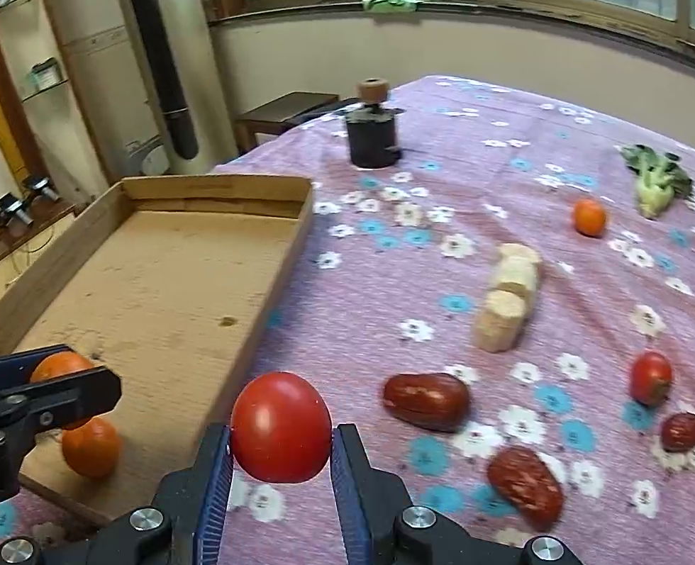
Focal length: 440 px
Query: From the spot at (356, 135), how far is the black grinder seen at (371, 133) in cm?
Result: 1.8 centimeters
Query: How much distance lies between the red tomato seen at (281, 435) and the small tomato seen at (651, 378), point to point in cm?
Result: 21.2 centimeters
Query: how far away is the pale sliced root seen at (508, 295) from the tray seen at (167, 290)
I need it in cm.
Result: 24.1 centimeters
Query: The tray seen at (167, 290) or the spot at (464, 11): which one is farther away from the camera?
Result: The spot at (464, 11)
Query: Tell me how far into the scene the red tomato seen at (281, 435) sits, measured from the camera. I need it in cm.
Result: 10.9 centimeters
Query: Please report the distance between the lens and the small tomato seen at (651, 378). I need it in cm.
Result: 19.9 centimeters
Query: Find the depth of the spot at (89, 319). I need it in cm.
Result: 28.6 centimeters
